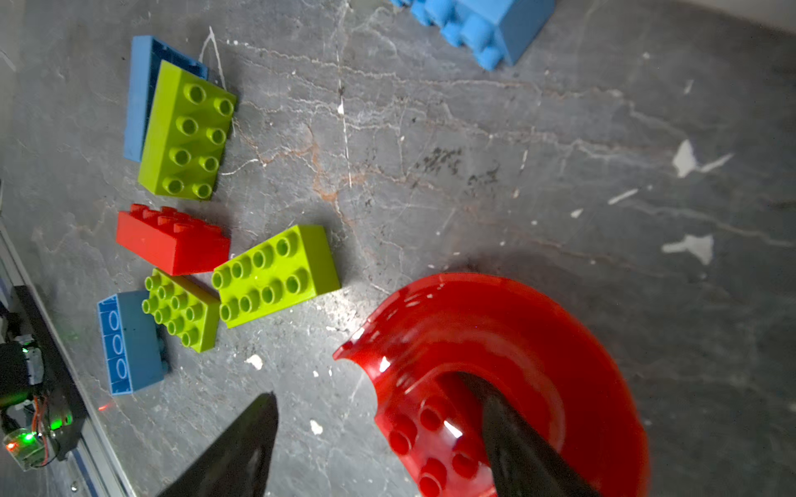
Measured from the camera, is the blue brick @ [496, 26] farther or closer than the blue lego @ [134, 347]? closer
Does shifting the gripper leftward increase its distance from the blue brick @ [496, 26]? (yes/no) yes
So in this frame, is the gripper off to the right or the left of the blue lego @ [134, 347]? right
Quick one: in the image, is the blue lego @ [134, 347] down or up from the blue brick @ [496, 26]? down
